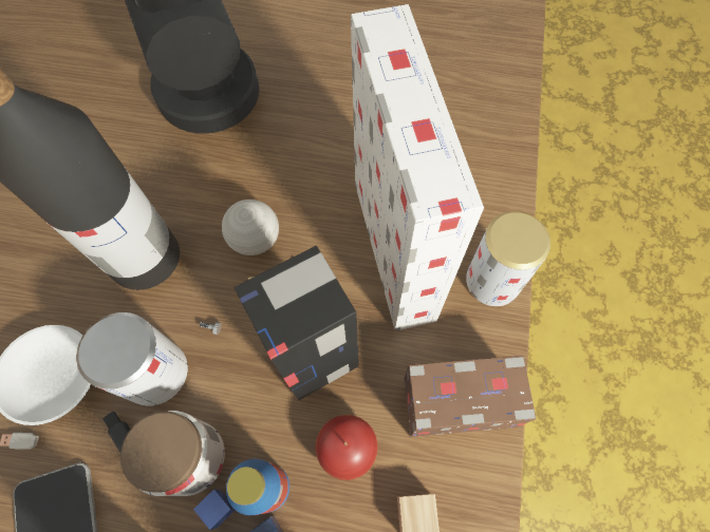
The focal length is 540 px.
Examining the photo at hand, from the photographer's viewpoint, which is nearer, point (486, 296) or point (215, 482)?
point (215, 482)

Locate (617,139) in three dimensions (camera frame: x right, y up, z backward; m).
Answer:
(0.849, 0.408, -1.731)

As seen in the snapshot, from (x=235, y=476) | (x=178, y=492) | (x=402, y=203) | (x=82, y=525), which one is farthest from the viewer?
(x=82, y=525)

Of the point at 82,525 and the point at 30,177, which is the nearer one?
the point at 30,177

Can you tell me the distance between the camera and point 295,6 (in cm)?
83.8

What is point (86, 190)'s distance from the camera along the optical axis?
0.474 metres

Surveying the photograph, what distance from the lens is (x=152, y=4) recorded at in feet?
1.932

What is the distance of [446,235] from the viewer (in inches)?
16.37

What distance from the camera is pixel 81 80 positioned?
78.6cm

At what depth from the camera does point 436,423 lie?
0.524m

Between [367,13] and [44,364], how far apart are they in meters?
0.510

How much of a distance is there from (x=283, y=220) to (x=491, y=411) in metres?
0.343

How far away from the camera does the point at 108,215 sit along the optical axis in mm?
516

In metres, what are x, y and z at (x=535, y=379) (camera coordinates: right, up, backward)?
(0.481, -0.303, -1.436)

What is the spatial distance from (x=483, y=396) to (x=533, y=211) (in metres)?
0.275

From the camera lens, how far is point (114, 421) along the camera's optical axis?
586mm

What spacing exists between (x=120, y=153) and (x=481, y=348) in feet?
1.746
